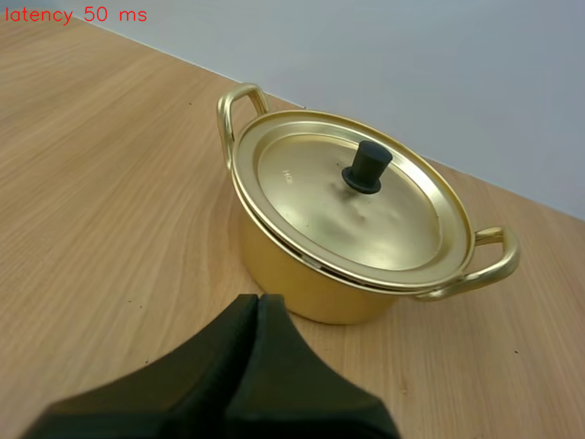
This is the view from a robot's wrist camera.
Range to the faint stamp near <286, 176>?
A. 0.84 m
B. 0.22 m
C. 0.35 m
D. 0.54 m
B.
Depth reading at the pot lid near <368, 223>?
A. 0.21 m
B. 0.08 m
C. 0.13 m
A.
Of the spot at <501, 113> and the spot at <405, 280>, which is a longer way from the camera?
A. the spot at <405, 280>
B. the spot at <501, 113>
B.
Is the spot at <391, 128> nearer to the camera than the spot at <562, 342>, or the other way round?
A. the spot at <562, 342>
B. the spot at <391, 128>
A.
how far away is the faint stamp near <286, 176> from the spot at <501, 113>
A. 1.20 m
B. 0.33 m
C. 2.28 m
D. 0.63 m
B.
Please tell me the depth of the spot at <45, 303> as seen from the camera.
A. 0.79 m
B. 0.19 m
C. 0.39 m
B.
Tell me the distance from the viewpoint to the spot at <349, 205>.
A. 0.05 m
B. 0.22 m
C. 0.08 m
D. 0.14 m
B.
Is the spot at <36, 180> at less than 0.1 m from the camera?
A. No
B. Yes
A.
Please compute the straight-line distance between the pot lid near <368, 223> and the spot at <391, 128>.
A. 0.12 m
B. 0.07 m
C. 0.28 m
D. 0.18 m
C.
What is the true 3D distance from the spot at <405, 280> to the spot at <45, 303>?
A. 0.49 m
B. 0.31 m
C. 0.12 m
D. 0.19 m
D.
